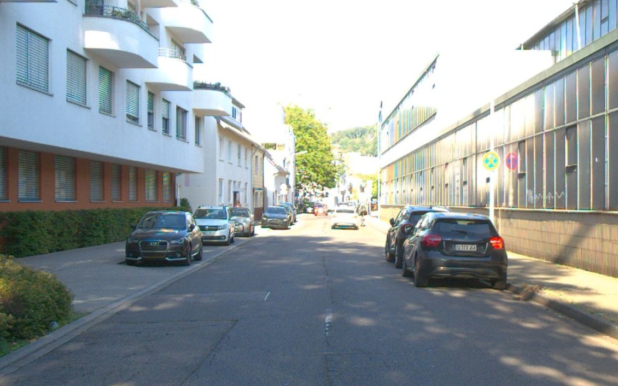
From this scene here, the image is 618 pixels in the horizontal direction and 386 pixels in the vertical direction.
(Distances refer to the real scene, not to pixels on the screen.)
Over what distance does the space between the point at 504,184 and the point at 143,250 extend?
11596 mm

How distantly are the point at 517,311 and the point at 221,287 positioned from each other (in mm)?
6061

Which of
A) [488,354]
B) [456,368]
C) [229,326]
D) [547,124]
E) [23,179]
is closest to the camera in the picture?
[456,368]

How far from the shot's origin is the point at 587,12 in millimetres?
37792

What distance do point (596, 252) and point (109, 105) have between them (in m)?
19.7

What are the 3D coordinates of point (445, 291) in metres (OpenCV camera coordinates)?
(2.55, 1.75, 16.37)

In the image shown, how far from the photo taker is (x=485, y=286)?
57.7 feet

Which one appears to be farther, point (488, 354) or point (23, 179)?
point (23, 179)

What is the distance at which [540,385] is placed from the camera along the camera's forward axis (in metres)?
7.73

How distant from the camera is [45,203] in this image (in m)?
29.6

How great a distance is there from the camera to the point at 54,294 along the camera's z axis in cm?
1195

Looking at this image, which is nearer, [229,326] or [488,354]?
[488,354]

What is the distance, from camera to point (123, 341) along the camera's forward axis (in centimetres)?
1072

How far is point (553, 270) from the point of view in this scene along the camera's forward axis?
1899 cm

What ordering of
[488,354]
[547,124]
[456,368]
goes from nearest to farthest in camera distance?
[456,368] → [488,354] → [547,124]

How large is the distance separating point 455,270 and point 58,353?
888 centimetres

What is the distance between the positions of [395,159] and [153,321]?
5647 centimetres

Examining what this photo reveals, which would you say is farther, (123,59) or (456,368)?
(123,59)

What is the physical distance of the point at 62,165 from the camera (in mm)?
31595

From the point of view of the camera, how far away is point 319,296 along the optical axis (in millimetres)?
14857

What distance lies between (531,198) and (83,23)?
15193 millimetres

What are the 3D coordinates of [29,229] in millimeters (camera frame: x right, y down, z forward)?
(-8159, 1020, 26141)

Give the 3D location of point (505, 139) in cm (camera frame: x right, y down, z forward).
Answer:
(622, -162, 2778)
